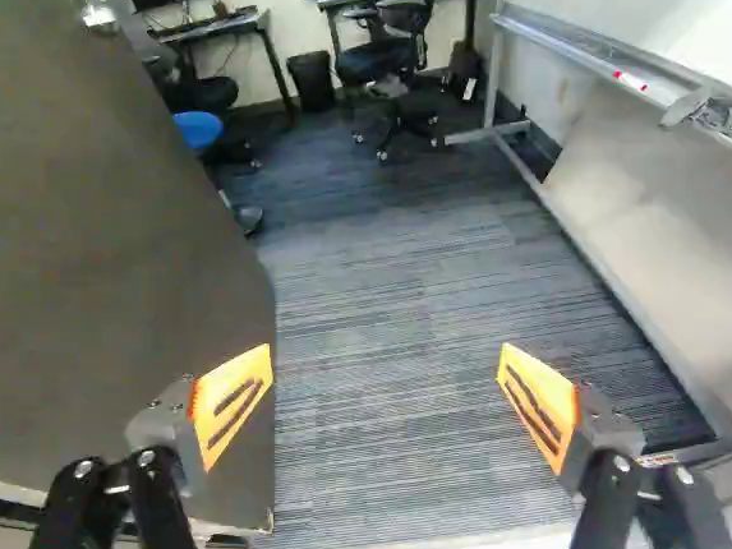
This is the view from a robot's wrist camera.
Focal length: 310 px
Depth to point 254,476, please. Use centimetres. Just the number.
78.6
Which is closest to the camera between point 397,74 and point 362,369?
point 362,369
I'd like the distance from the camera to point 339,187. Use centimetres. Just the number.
191.2
